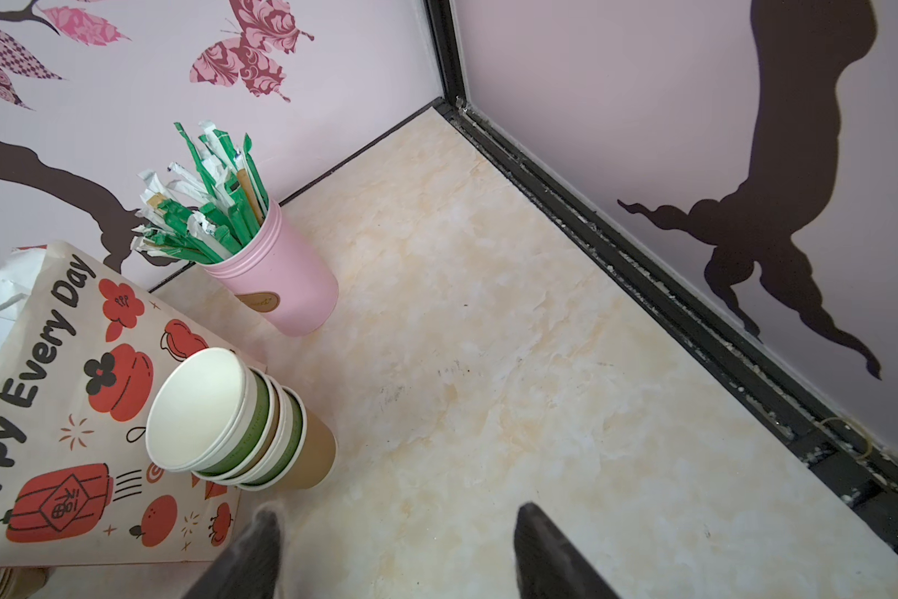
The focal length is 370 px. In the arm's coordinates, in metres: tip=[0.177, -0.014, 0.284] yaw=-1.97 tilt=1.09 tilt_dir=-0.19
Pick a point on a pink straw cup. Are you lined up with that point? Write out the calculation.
Pink straw cup: at (275, 274)
Where the gripper would land if lowered straight down: (513, 557)
Offset right in the image ≈ -0.198 m
Offset up in the image ≈ 0.254 m
Image right, in the arm's axes = (cos(yaw), sin(yaw)) = (cos(-1.97), sin(-1.97)) = (-0.389, -0.921)
Image up, in the arm's axes = (-sin(yaw), cos(yaw)) = (0.921, -0.389)
Move = offset right × image right + offset up × image up = -0.198 × (-0.389, -0.921) + 0.254 × (0.921, -0.389) = (0.311, 0.084) m
Target = tip + move = (0.177, -0.014) + (0.311, 0.084) = (0.488, 0.070) m
Length of the move = √(0.311² + 0.084²) = 0.322 m
Lined up (within 0.02 m)? 0.322 ≥ 0.02, so no
